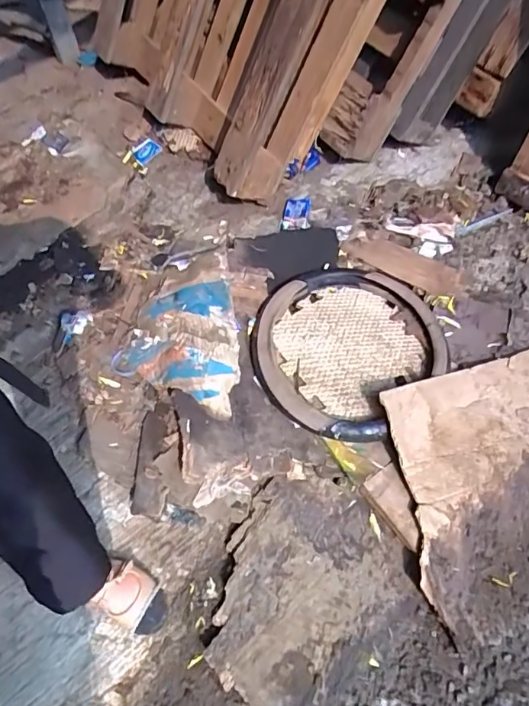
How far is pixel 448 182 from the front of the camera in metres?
1.360

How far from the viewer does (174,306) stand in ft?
3.383

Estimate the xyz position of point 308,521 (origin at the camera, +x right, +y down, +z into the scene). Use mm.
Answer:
(76, 294, 883)

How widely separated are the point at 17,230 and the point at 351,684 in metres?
1.203

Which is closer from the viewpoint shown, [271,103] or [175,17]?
[271,103]

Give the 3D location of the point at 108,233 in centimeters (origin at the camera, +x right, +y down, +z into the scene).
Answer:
(-37.5, -28.8, 122.7)

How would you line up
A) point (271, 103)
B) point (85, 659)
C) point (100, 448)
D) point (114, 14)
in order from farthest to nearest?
point (114, 14) → point (271, 103) → point (100, 448) → point (85, 659)

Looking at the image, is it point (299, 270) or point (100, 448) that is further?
point (299, 270)

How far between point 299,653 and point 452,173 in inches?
47.98

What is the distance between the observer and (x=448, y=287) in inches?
45.86

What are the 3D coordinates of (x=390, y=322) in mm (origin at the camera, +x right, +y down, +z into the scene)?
(269, -66, 1082)

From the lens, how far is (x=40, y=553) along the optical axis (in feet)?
2.077

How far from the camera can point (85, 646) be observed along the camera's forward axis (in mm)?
819

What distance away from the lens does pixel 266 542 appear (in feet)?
2.850

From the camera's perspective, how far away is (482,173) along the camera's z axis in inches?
54.18

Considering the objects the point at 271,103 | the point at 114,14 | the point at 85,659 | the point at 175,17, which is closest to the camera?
the point at 85,659

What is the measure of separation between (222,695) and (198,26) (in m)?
1.657

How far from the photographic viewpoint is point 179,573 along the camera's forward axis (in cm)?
87.5

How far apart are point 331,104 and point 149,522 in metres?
1.108

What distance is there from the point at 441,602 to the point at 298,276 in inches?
26.81

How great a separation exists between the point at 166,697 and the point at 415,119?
141.6 centimetres

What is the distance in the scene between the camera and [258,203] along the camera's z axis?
1.270m

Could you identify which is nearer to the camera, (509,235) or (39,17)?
(509,235)
